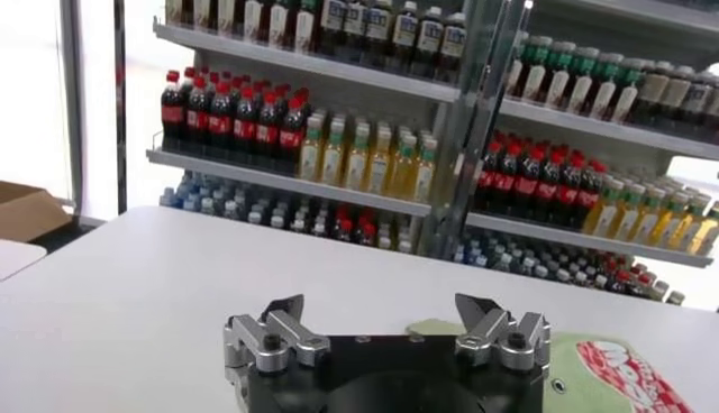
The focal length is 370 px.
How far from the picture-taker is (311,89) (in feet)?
4.56

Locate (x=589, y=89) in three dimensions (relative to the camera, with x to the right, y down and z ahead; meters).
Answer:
(0.703, -0.374, 1.134)

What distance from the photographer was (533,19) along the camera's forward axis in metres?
1.29

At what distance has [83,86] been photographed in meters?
1.71

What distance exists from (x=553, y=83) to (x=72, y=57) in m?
1.99

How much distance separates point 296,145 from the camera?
3.724 ft

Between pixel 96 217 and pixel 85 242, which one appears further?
pixel 96 217

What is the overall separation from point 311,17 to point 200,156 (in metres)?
0.53

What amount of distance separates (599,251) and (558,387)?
1.28 m

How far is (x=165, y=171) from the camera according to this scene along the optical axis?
1772 mm

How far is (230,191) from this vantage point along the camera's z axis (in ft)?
4.28

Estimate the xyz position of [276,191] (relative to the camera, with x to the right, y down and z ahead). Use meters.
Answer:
(-0.326, -0.070, 1.401)

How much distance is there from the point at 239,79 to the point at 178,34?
212 millimetres

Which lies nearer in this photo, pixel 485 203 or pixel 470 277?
pixel 470 277

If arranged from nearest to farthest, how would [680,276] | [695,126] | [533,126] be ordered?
1. [695,126]
2. [533,126]
3. [680,276]

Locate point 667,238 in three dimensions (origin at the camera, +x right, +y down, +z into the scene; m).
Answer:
(1.033, 0.097, 1.236)

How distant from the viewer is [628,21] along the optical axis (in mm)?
1200

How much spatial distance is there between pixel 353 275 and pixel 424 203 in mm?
667

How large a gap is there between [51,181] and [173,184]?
0.69 meters

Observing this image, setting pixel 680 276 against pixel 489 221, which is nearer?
pixel 489 221

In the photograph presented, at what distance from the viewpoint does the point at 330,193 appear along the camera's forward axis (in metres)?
1.15

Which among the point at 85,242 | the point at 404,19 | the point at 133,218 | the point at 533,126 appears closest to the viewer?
the point at 85,242

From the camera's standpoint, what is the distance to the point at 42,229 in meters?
1.72
